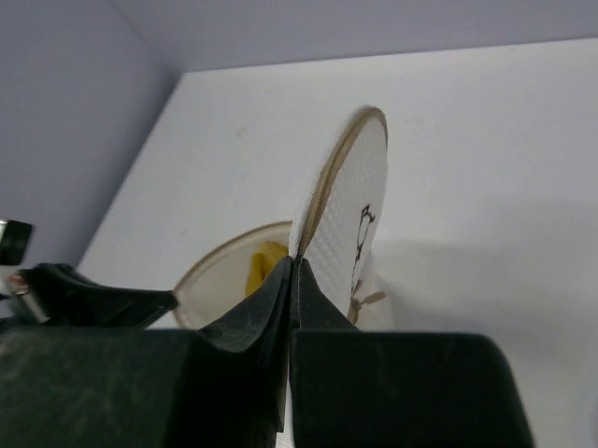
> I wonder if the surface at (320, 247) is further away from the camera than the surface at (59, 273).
no
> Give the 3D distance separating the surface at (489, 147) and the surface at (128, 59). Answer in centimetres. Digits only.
74.5
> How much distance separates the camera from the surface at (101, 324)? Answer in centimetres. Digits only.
32.3
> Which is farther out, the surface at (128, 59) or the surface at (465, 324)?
surface at (128, 59)
